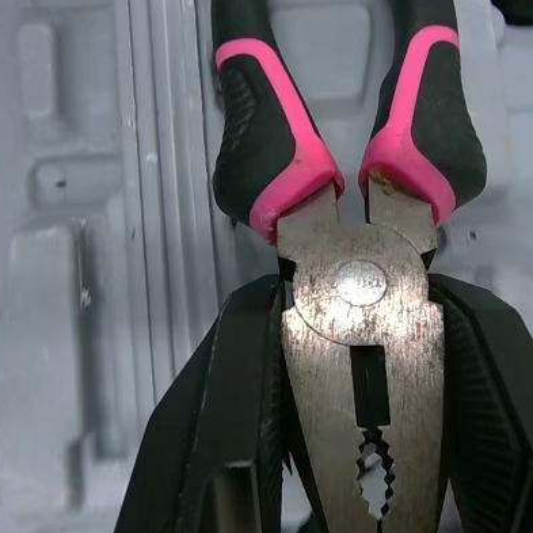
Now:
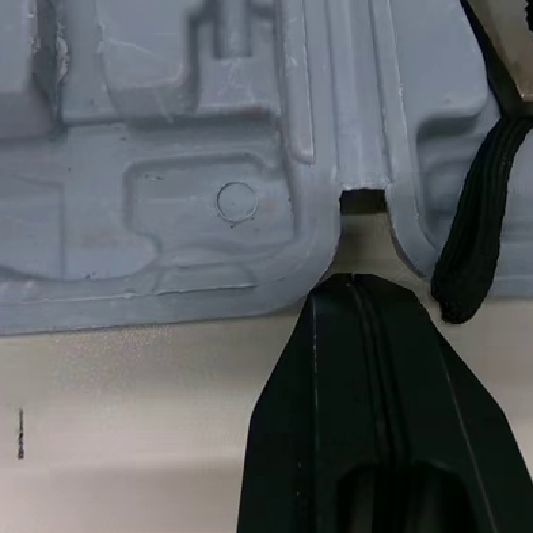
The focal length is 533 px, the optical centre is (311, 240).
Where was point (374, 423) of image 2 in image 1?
on the gripper
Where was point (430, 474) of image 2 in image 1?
on the gripper
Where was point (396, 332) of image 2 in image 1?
on the gripper
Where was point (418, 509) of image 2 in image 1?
on the gripper
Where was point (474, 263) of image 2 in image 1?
out of view
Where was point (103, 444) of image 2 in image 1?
out of view
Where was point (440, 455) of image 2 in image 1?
on the gripper
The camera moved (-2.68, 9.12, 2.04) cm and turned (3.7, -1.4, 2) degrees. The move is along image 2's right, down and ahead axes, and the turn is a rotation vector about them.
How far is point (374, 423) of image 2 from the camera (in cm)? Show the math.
Match in image 1: it moves with the camera, so can't triangulate
Depth ≈ 6.1 cm
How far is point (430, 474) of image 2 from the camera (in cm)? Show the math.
Match in image 1: it moves with the camera, so can't triangulate
Depth ≈ 5.7 cm
